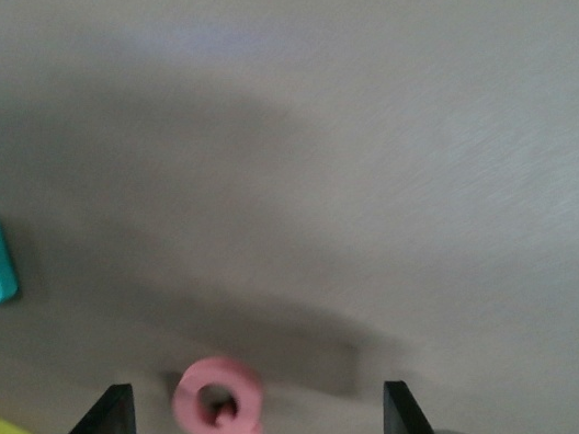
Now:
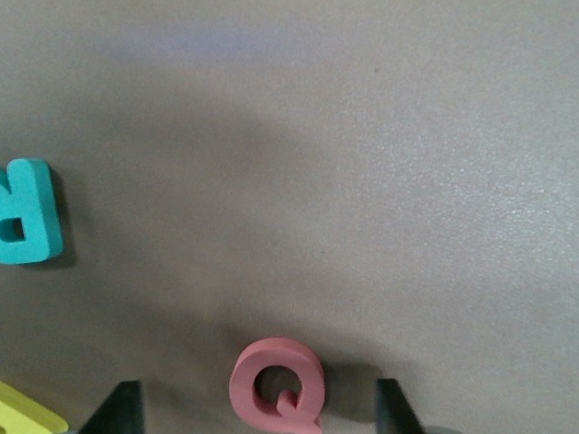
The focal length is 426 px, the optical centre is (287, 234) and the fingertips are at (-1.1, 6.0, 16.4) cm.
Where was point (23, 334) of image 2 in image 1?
out of view
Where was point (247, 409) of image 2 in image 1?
[189, 422]
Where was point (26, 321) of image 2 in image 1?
out of view
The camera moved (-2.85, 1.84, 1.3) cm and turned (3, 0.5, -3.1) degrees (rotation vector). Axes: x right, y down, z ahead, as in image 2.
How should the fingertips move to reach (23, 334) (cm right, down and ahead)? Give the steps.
Match in image 1: out of view, so can't triangulate
Depth by eye ≈ 15.4 cm
Right of the camera ≈ -9.7 cm
Down from the camera ≈ 3.7 cm
From the fingertips = (right, down, depth) - fingertips = (-9.7, 3.7, 15.4) - (-1.1, 6.0, 16.4) = (-8.6, -2.3, -1.0) cm
Between the fingers? no
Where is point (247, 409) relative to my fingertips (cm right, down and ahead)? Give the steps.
Match in image 1: (189, 422)
Lens distortion: small
With the camera's turn undone = (189, 422) rotated by (-3, -0.5, 3.1) degrees = (172, 444)
Disparity in x = 172 - 247 = -75 px
Pixels from centre = 172 - 287 = -115 px
Depth = (focal length × move right - pixels from centre × move ahead) / disparity = (426 × (-2.85) - (-115) × 1.3) / (-75) = (-1214.1 - (-149.5)) / (-75) = -1064.6 / (-75) = 14.2 cm
Right of the camera = (x - centre x) × depth / focal length = (247 - 287) × 14.2 / 426 = -1.3 cm
Down from the camera = (y - centre y) × depth / focal length = (409 - 234) × 14.2 / 426 = 5.8 cm
From the fingertips = (right, down, depth) - fingertips = (-1.3, 5.8, 14.2) - (-1.1, 6.0, 16.4) = (-0.2, -0.2, -2.2) cm
Between the fingers? yes
